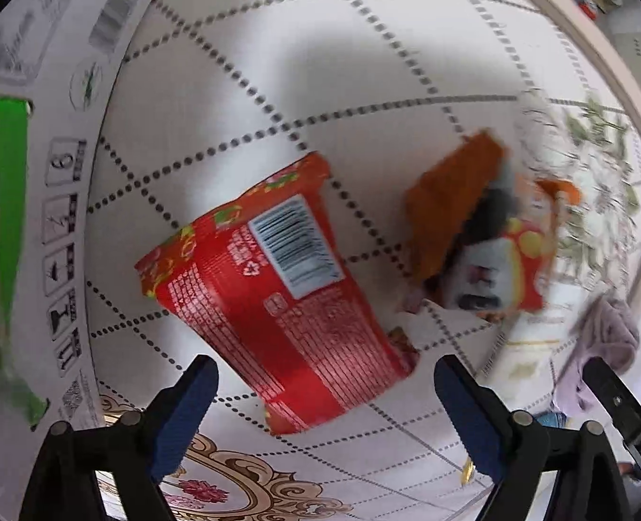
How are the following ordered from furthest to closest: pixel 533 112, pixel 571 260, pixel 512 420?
pixel 571 260 → pixel 533 112 → pixel 512 420

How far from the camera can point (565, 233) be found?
10.2 cm

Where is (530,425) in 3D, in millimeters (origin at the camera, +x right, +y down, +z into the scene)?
(63, 48, 59)

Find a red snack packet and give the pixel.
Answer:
[275, 299]

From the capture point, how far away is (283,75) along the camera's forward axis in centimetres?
8.3

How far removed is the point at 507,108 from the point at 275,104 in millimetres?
91

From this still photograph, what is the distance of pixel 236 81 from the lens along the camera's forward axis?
0.272ft

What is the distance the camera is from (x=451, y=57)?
0.265ft

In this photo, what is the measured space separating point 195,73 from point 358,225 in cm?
8.3

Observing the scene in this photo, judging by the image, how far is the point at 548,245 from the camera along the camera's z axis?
104mm

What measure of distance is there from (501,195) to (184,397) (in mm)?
136

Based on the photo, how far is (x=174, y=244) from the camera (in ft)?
0.336

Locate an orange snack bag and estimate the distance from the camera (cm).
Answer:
(483, 237), 9.8 cm

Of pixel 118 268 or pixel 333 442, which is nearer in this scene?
pixel 118 268

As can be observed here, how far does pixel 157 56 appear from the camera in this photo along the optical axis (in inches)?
2.91

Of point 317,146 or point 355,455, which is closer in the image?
point 317,146

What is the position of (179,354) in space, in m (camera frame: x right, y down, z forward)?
(-0.069, 0.045, 0.125)

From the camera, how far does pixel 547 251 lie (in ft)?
0.345

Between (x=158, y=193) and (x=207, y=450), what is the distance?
0.542 feet
